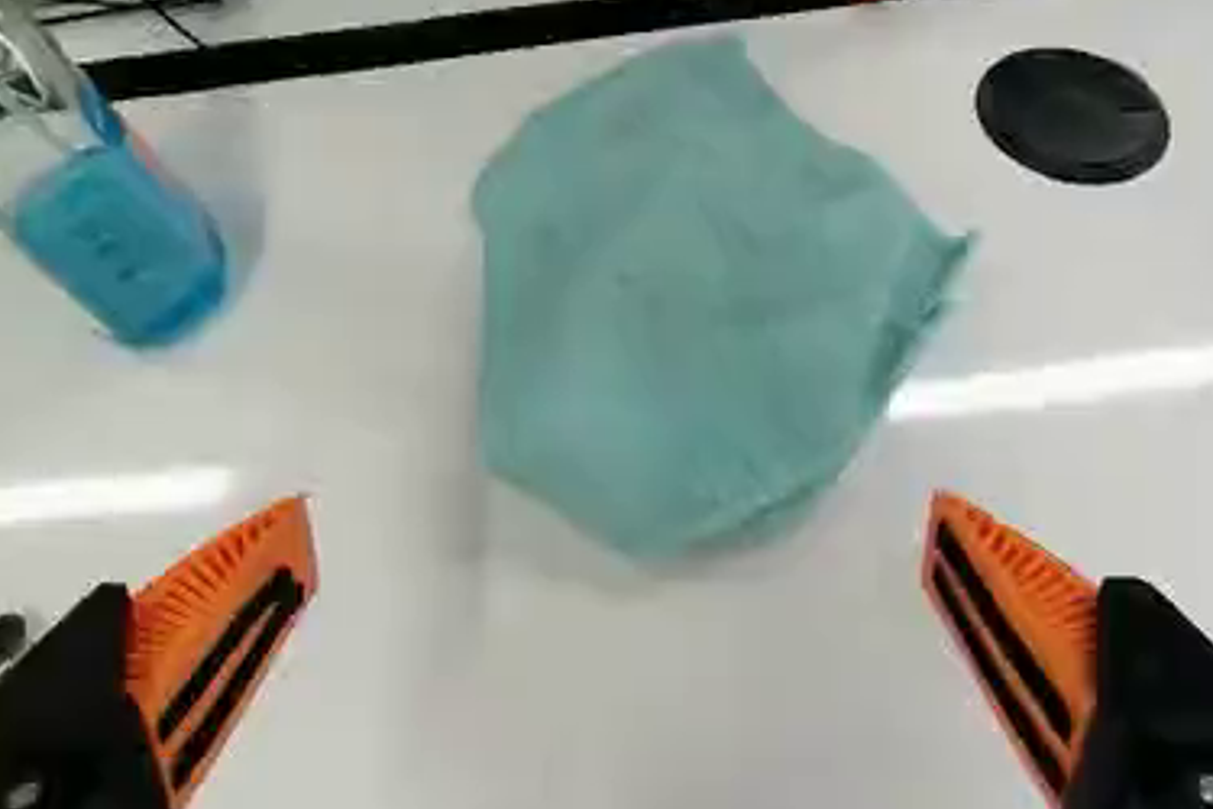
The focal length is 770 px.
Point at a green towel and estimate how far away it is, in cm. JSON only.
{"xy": [693, 302], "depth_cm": 30.1}
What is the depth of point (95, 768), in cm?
11.0
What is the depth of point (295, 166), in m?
0.389
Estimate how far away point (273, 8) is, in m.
0.436
